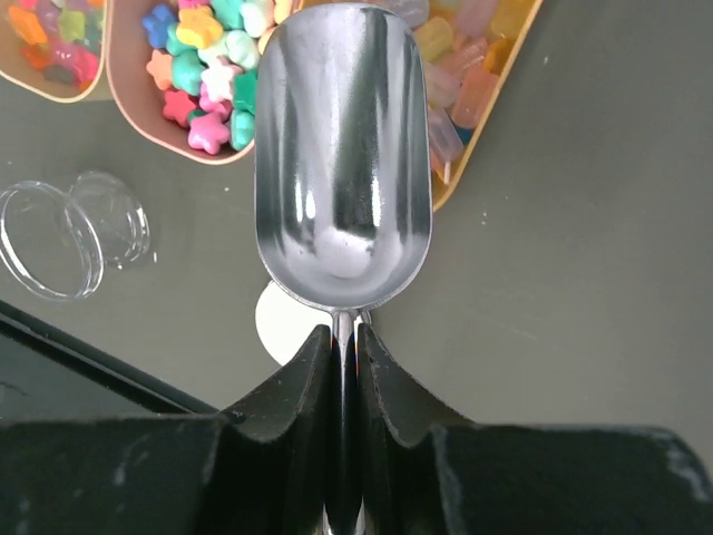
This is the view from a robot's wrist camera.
**When you look at this photo, can you tell me which of the two, the surface at column 129, row 282 or the surface at column 453, row 151, is positioned farther away from the camera that took it?**
surface at column 129, row 282

**What is the distance between the camera and the surface at column 88, row 279 (cm)? Number only.**
34.7

**I want to know how far the surface at column 486, row 42 is from the camera. Use cm. Number only.**
20.5

**Say the depth of the surface at column 663, row 98. Use cm. Number only.**
20.9

**is the surface at column 216, row 261 closer than 70 cm to the camera
(Y/N)**
Y.

**depth of the surface at column 88, row 79
Use cm. Number only.**
27.5

**What's the distance between the surface at column 129, row 282 and the surface at column 453, row 151 (cm)? Number only.**
27.7

**So how far is the surface at column 486, row 42 from the surface at column 216, row 261 (cm)? Number only.**
22.5

